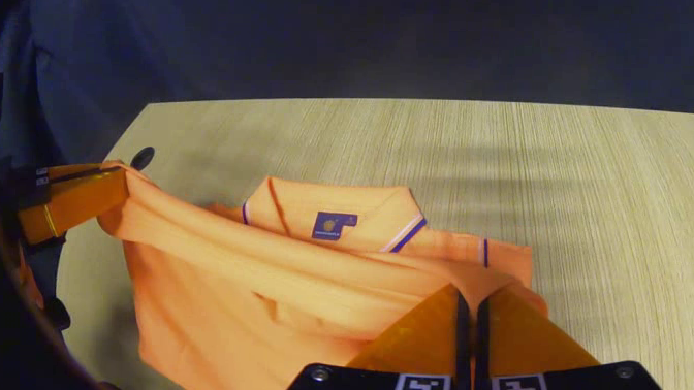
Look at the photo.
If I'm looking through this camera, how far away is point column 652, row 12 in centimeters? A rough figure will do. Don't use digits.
fifteen centimetres
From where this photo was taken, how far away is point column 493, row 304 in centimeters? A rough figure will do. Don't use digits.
twelve centimetres
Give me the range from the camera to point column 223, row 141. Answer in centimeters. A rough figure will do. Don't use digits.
forty-two centimetres
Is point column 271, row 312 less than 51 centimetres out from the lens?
yes
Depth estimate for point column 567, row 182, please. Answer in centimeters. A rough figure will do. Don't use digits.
twenty-five centimetres
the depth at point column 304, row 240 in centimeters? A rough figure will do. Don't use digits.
twenty-nine centimetres
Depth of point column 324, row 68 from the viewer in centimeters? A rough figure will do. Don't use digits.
thirty-seven centimetres
